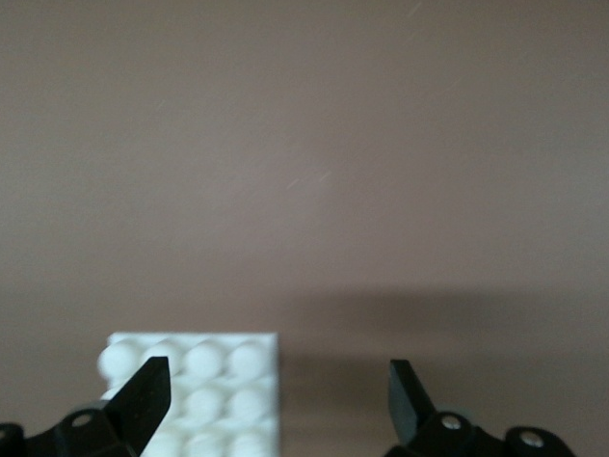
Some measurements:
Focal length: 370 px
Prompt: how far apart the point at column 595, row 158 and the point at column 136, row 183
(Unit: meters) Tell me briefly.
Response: It's about 0.346 metres.

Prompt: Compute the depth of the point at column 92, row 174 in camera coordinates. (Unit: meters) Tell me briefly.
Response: Somewhere near 0.302 metres.

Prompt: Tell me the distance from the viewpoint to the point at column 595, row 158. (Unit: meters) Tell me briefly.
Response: Approximately 0.265 metres.

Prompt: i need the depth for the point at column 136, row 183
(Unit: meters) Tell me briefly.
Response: I'd say 0.298 metres.

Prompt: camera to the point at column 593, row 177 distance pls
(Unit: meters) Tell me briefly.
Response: Roughly 0.265 metres.

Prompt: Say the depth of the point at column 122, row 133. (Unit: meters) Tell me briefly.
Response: Estimated at 0.301 metres.

